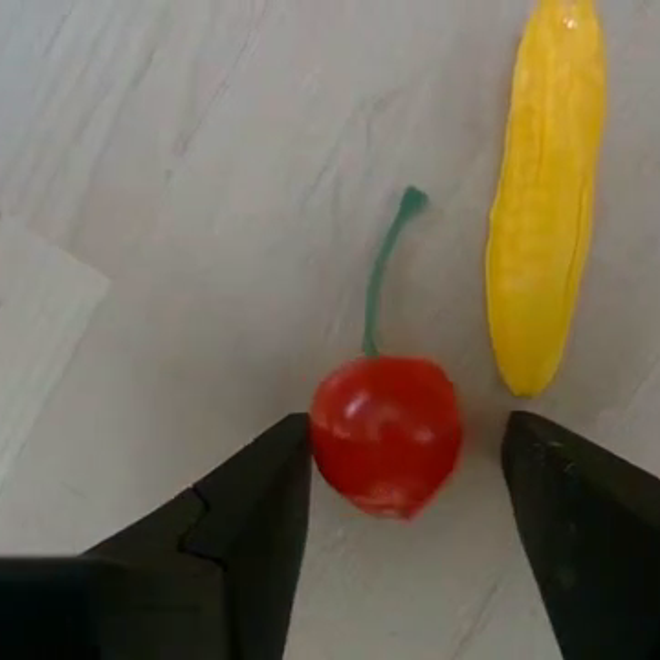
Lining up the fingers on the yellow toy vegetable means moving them 0.02 meters to the right and 0.04 meters up.
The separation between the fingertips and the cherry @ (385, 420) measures 0.02 meters.
